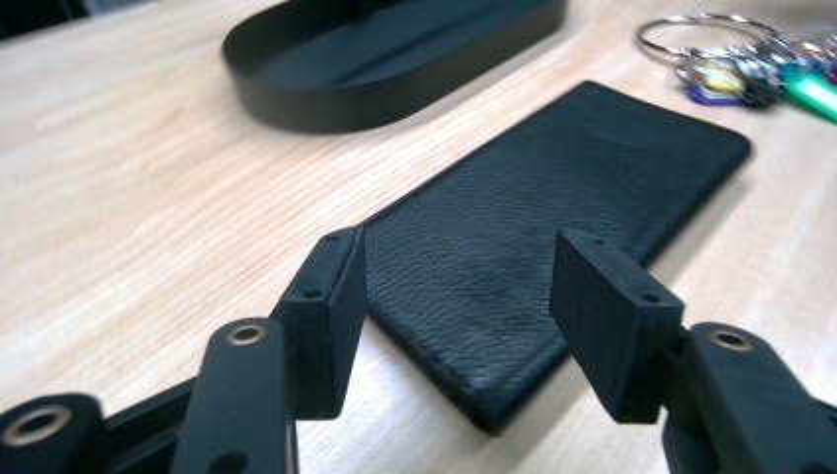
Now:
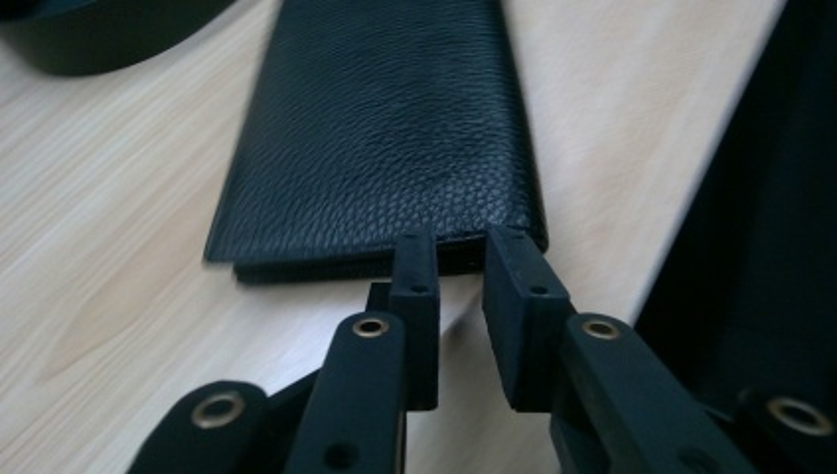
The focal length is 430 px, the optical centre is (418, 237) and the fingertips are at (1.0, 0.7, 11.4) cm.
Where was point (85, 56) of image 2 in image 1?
[299, 120]
